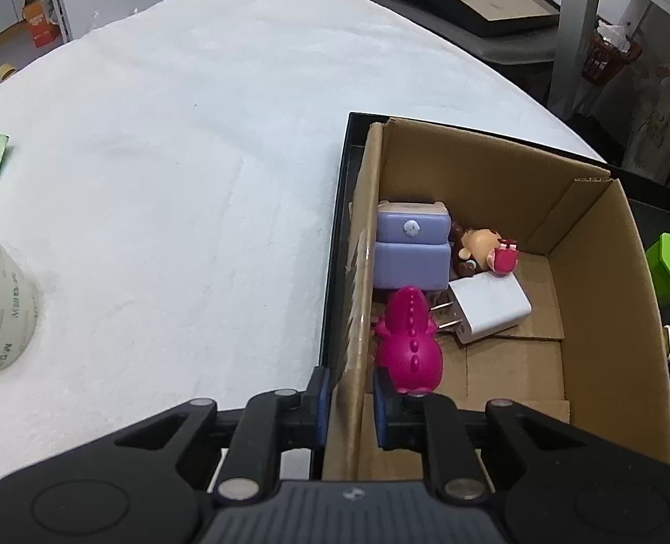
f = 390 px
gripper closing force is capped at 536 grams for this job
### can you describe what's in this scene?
a black gripper is over an open cardboard box sitting on a table with a white covering. inside the box are a purple block-like item, a bright pink toy with bumps down its back, a small figure and a white plug adapter. a few other items are partly visible around the edges.

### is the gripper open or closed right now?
it's open

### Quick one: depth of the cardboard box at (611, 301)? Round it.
7 inches

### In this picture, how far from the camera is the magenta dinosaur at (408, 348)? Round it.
7 inches

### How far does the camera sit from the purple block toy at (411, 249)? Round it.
8 inches

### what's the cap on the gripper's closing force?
the closing force is capped at 536 grams.

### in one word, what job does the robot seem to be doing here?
picking

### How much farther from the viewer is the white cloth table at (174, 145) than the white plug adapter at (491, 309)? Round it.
3 inches

